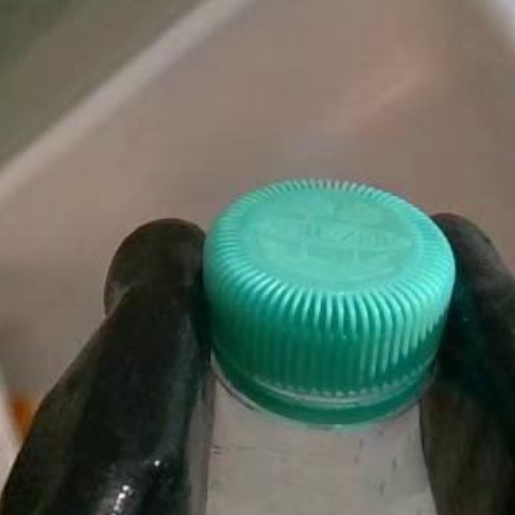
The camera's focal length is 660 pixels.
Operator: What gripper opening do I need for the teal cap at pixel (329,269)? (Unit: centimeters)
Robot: roughly 2.7 cm
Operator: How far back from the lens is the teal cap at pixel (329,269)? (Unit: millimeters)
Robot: 74 mm or so.
